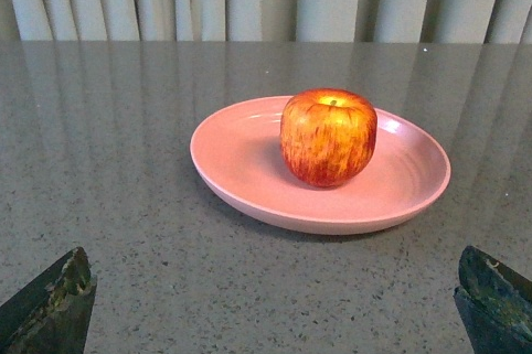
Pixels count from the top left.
1. In the camera image, if the gripper moves a little to the left, is it moving away from or toward the apple?
away from
2. Should an alarm that triggers when the apple is left of the gripper in the camera view stay silent?
yes
